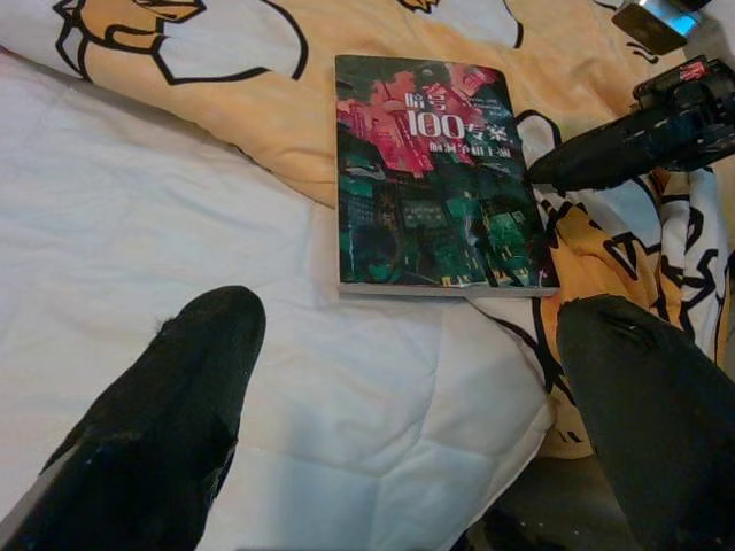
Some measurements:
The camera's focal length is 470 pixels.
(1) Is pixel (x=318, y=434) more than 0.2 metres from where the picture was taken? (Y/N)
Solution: Y
